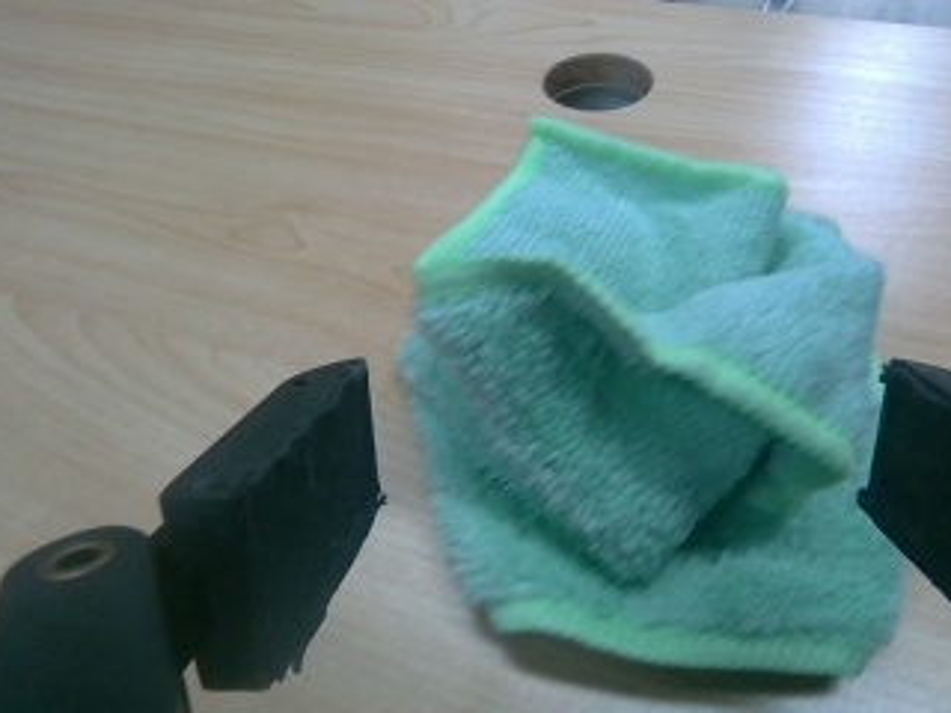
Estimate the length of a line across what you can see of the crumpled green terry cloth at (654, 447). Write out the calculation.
Real span: about 11.3 cm
Endpoints: (618, 651), (705, 163)
Span in the image = sqrt((705 - 618)^2 + (651 - 163)^2) = 496 px
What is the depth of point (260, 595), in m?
0.066
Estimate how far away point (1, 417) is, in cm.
19.2
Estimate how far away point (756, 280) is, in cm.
13.1
